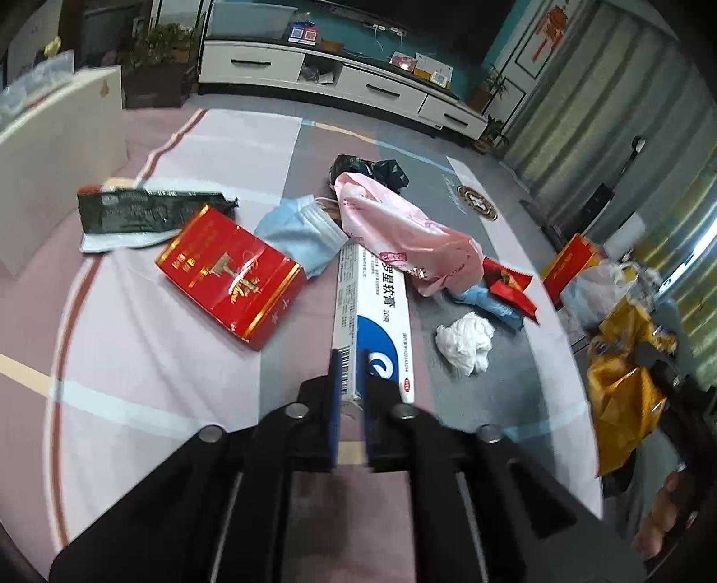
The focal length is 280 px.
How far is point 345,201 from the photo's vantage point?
204mm

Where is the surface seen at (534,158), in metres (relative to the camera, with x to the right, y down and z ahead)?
(1.623, -1.204, 1.945)

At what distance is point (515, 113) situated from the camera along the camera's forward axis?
1.892m

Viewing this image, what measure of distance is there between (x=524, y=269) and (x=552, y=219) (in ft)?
7.003

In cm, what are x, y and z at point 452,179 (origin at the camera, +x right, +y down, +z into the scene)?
(15.9, -18.6, 42.0)

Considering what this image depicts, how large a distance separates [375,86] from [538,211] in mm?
1557

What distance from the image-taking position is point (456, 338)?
20.0 cm

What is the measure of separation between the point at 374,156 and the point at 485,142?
7.552 feet

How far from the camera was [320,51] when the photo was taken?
1.140 m

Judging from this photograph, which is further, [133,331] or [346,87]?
[346,87]

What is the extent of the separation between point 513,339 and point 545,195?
2.371 metres

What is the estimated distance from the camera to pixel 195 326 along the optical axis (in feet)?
0.513

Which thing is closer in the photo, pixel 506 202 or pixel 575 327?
pixel 575 327

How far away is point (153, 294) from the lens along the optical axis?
15.4cm

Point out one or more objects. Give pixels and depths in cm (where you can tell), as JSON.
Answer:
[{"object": "white board", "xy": [53, 170]}, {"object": "cloth-covered table", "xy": [134, 359], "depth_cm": 12.7}, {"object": "pink plastic bag", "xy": [400, 237], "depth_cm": 20.4}, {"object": "crumpled white tissue", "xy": [465, 341], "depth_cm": 19.6}, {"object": "black bag", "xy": [368, 167], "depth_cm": 24.6}, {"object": "blue face mask", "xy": [298, 233], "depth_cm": 17.9}]

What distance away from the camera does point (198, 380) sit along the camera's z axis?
0.139 metres

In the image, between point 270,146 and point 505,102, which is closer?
point 270,146

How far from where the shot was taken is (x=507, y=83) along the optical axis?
1.626 metres
